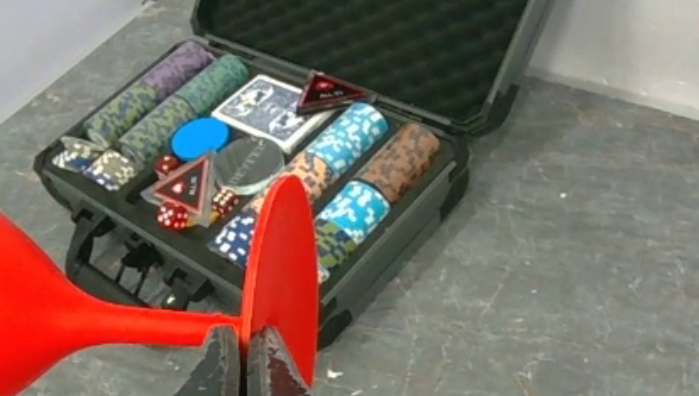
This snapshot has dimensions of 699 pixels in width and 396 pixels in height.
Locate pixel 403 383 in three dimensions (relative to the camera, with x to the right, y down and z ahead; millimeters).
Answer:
(36, 127, 500)

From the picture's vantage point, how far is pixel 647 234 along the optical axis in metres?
0.564

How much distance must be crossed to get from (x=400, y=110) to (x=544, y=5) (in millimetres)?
130

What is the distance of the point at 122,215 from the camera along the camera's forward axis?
22.54 inches

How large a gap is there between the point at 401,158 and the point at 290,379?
45.6 cm

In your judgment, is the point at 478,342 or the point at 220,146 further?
the point at 220,146

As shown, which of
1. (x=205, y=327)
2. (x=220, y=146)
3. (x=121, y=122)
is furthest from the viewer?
(x=121, y=122)

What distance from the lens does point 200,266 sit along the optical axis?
1.708 ft

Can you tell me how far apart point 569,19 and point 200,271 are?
398 millimetres

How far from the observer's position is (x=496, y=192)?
612 millimetres

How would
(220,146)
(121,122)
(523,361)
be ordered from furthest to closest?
(121,122) → (220,146) → (523,361)

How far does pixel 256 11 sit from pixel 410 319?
0.348 m

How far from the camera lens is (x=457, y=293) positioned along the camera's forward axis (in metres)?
0.547

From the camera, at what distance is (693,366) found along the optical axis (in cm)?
48.6

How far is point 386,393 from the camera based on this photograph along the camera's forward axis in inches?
19.49

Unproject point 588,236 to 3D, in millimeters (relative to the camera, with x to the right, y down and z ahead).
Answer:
(175, 30, 569)

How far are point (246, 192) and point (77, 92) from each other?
13.46 inches

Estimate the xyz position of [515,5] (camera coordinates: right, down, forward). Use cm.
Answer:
(12.3, -14.4, 58.7)

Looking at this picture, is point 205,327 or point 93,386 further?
point 93,386

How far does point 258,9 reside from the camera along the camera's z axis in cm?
71.4

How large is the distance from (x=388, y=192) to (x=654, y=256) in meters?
0.193

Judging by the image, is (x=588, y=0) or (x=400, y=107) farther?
(x=588, y=0)

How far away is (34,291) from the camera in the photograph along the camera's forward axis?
0.171 meters
